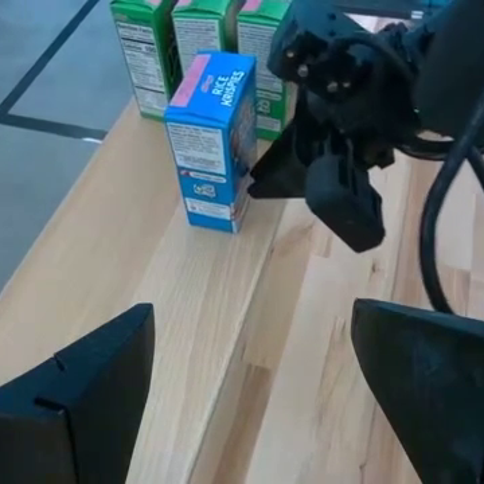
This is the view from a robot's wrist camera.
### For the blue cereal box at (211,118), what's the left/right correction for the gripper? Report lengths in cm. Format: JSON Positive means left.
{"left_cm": 1.0}

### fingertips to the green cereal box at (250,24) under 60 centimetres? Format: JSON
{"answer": true}

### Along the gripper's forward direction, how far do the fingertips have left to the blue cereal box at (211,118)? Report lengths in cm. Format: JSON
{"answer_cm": 18.6}

